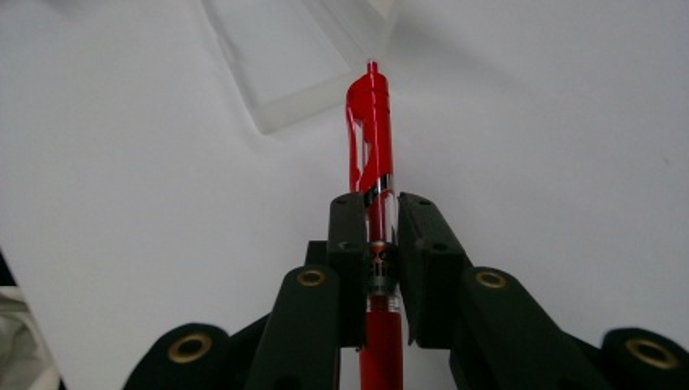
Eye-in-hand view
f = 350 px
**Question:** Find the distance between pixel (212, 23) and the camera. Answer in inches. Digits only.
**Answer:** 10.4

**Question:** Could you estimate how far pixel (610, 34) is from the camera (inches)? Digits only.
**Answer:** 8.5

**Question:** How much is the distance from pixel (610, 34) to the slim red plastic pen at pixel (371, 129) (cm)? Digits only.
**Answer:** 20.8

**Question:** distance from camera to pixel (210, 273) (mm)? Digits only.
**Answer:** 160

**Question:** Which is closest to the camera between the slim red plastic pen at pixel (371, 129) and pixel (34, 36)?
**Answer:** slim red plastic pen at pixel (371, 129)

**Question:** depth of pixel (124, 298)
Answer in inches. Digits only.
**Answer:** 6.2

